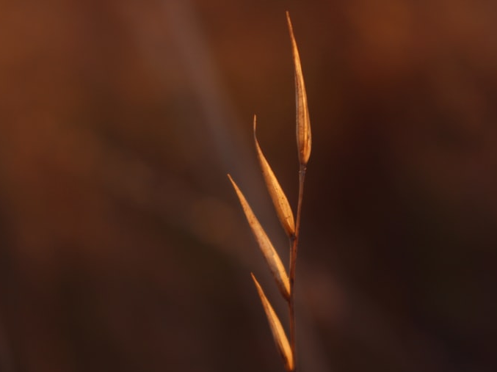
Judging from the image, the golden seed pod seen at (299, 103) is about 1 inch long.
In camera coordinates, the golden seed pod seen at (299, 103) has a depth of 5 inches.
